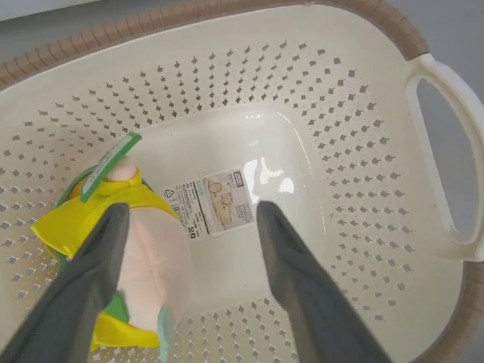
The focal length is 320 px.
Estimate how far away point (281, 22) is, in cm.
19.2
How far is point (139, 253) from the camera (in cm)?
17.5
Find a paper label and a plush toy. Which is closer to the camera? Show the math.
Paper label: at (213, 203), depth: about 32.6 cm
Plush toy: at (150, 260), depth: about 17.5 cm
Depths: 17.5 < 32.6
Answer: plush toy
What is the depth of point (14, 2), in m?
0.291
